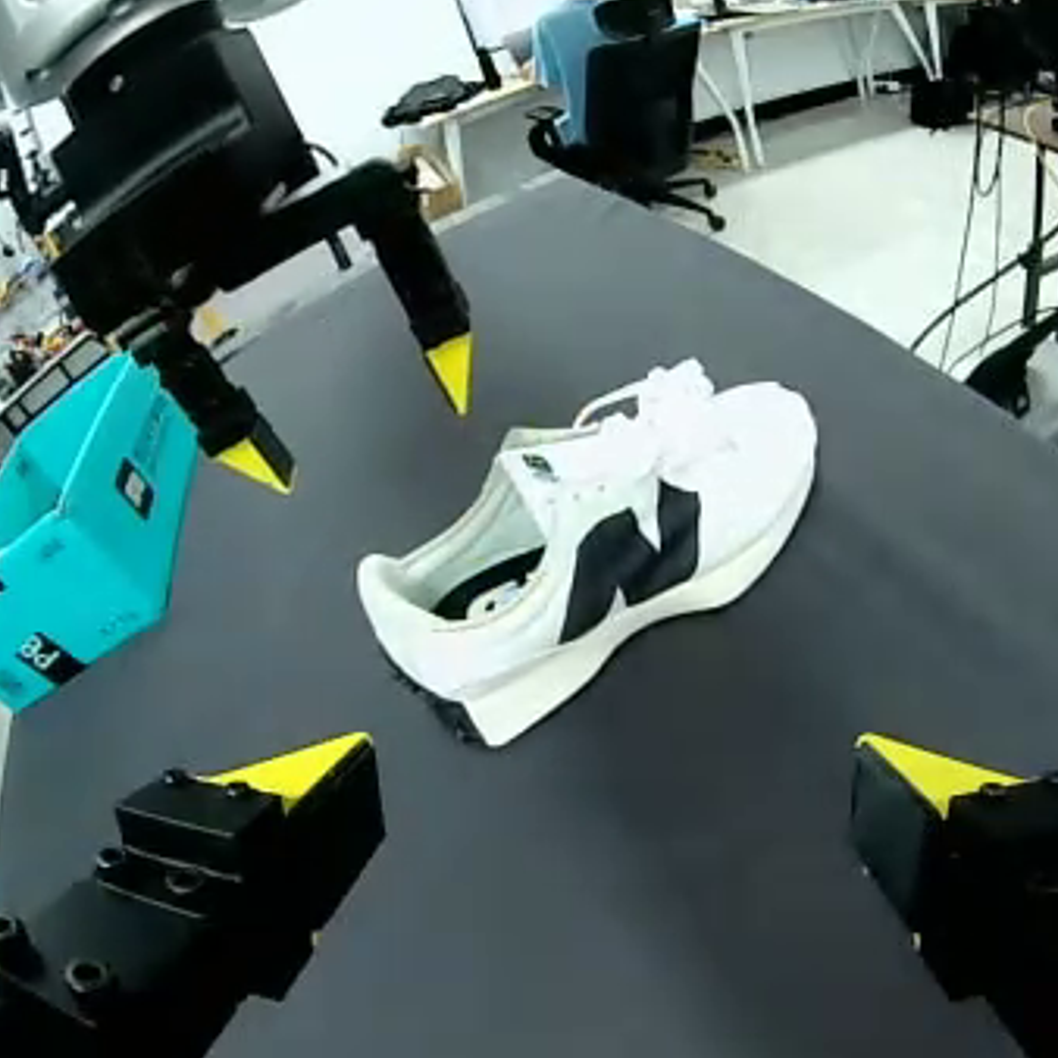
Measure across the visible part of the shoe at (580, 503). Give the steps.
True size ≈ 12.4 cm
Opposite edges: (534, 430), (654, 621)
Size in pixels = sqrt((654 - 534)^2 + (621 - 430)^2) = 226 px
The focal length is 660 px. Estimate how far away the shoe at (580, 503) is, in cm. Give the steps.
Depth = focal length * true size / size in pixels = 660 * 12.4 / 226 = 36.2 cm
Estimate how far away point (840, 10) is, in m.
2.58
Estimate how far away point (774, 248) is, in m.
2.26
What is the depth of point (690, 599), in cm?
36.9
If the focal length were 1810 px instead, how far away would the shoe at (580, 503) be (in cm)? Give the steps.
Depth = focal length * true size / size in pixels = 1810 * 12.4 / 226 = 99.3 cm
